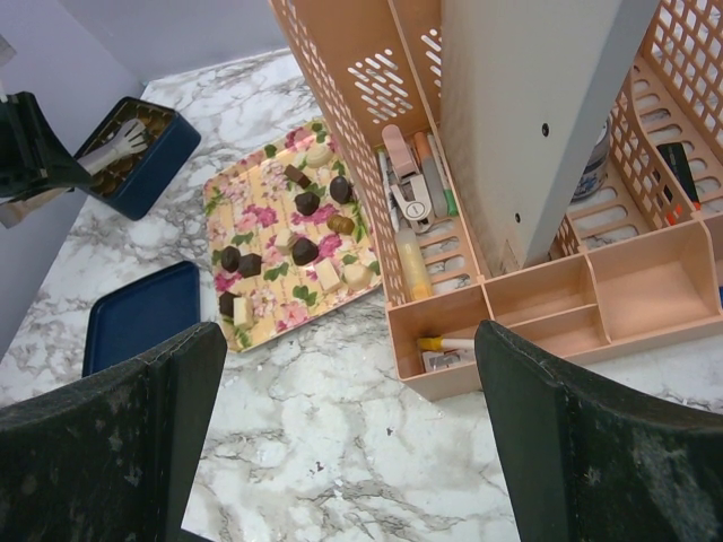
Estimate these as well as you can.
Check: pixel column 329, row 201 nearer than 1000 millimetres to camera? Answer yes or no. Yes
Which has the lower depth value, pixel column 297, row 57 or pixel column 330, row 239? pixel column 297, row 57
Could you figure out which of pixel column 421, row 412 and pixel column 218, row 57 is farther away? pixel column 218, row 57
Work out how far pixel column 420, row 322 is from the camera's viewpoint. In mm, please. Number only. 403
Tell me how far into the scene pixel column 531, row 459 sits, measured from the camera. In mm, please. Number only. 99
